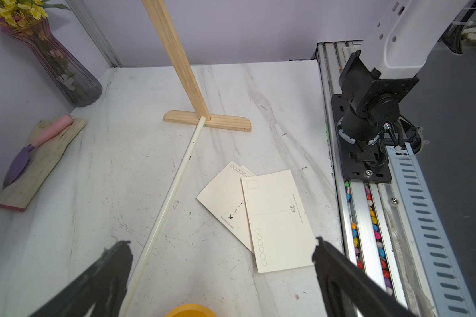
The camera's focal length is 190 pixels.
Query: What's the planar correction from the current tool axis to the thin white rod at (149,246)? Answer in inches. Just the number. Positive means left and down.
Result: (+5, +8)
